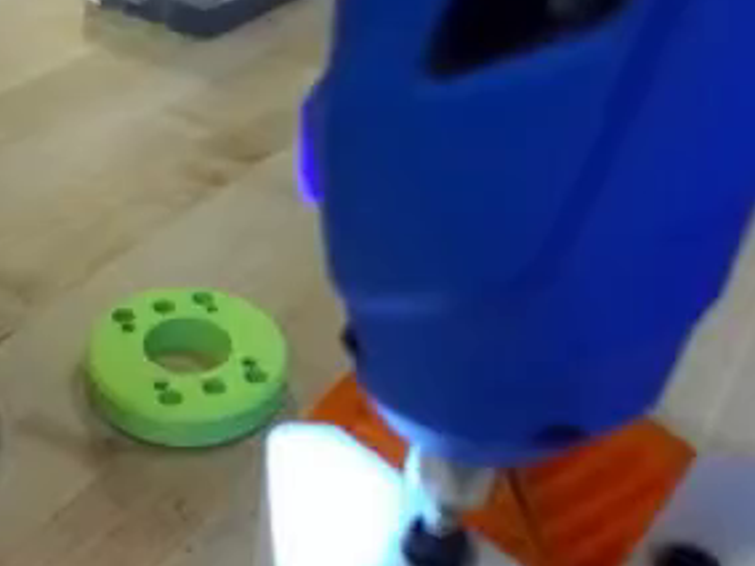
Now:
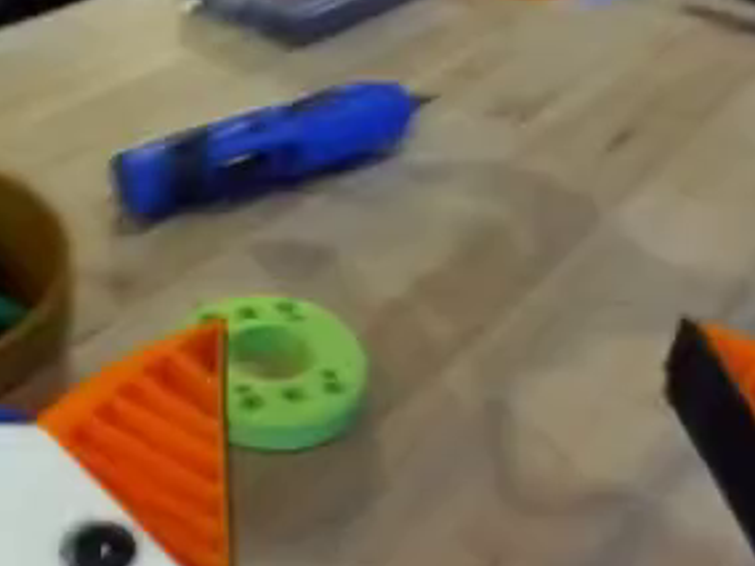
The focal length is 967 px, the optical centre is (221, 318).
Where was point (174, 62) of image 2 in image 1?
[79, 57]
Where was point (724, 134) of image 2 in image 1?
hidden
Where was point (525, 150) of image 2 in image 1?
hidden
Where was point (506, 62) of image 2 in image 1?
hidden
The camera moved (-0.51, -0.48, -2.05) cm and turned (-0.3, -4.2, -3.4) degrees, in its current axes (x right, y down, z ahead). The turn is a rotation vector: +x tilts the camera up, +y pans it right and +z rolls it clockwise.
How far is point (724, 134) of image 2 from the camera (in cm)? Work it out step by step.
Same point in image 1: hidden, so can't triangulate
Depth ≈ 66.5 cm
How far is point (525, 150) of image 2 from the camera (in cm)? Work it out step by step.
Same point in image 1: hidden, so can't triangulate
Depth ≈ 63.2 cm
